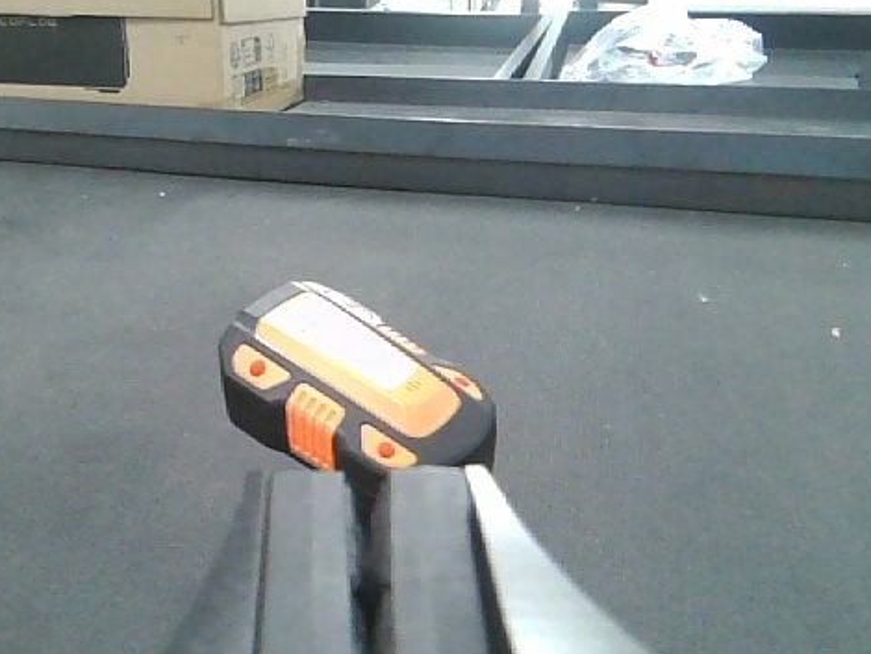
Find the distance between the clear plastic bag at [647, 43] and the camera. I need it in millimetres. 1523mm
